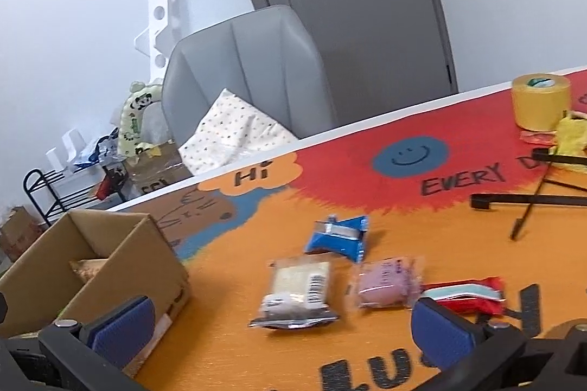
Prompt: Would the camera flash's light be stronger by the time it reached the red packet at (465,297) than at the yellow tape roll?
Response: Yes

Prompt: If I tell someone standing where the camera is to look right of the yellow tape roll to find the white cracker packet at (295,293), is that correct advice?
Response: No

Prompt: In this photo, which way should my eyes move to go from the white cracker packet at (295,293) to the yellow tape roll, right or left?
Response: Right

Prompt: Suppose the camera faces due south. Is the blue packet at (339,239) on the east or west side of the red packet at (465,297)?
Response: East

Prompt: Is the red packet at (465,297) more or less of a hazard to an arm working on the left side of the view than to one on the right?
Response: Less

